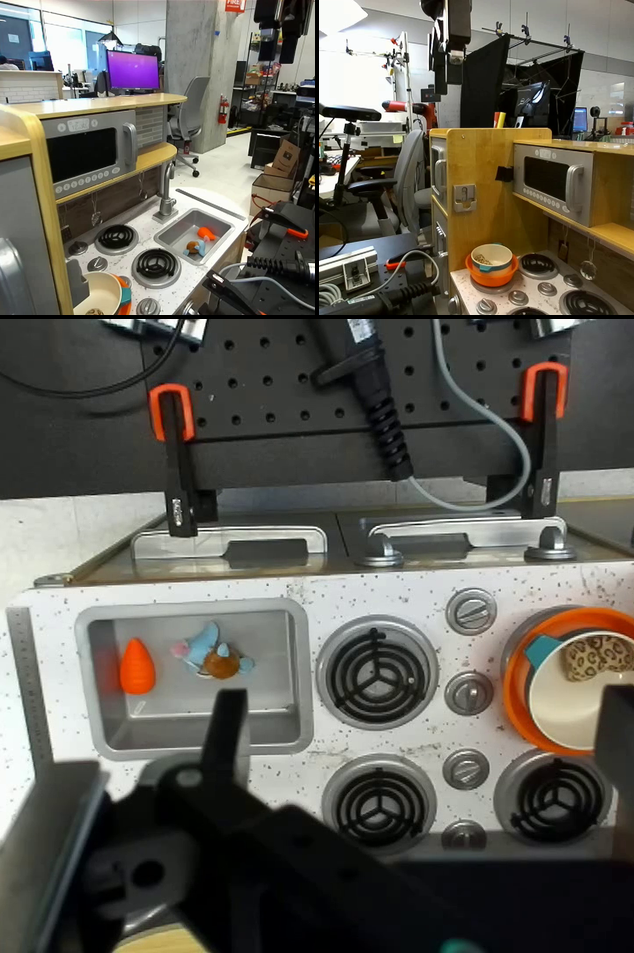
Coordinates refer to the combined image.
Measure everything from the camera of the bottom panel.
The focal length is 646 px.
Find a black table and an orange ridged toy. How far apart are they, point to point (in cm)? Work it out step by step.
Black table: at (61, 432), depth ≈ 54.1 cm
Orange ridged toy: at (134, 668), depth ≈ 81.0 cm
Difference across the image ≈ 21.0 cm
Depth difference = 81.0 - 54.1 = 26.9 cm
Total distance = √(difference across the image² + depth difference²) = √(21.0² + 26.9²) = 34.1 cm
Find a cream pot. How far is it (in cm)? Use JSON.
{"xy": [568, 714], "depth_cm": 67.5}
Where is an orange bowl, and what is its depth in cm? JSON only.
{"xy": [515, 698], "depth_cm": 66.5}
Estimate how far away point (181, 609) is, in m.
0.724
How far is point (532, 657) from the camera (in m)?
0.642
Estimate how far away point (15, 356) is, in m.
0.524
